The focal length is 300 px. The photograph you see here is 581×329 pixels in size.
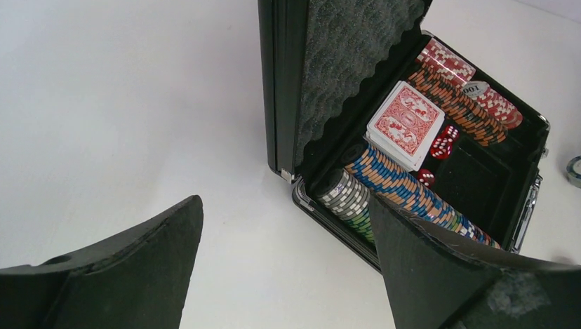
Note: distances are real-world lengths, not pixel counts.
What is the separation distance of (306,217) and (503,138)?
0.25 meters

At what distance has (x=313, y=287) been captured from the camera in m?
0.28

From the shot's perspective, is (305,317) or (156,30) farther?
(156,30)

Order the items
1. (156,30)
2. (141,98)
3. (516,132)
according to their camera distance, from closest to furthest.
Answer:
(141,98), (156,30), (516,132)

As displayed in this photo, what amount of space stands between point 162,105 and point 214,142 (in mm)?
67

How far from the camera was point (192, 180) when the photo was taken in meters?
0.29

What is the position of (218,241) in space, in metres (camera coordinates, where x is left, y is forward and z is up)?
(0.066, 0.275, -0.071)

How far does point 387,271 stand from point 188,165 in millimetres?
226

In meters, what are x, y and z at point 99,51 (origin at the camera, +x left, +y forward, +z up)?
(0.204, 0.318, 0.120)

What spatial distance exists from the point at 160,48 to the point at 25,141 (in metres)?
0.16

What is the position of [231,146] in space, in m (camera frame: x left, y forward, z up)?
(0.062, 0.312, 0.019)

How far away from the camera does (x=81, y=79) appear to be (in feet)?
0.99

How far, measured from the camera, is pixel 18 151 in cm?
26.5

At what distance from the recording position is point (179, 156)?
0.972 ft

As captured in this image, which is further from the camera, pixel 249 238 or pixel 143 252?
pixel 249 238

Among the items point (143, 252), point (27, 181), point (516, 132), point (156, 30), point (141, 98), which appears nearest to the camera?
point (143, 252)

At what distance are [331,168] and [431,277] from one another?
21.4 cm

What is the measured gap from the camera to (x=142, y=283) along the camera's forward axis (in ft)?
0.29

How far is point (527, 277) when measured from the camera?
0.05 metres

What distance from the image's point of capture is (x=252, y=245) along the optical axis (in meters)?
0.28

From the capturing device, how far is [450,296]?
0.244 feet

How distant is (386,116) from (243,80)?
0.17 metres

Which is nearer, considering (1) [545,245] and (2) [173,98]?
(2) [173,98]
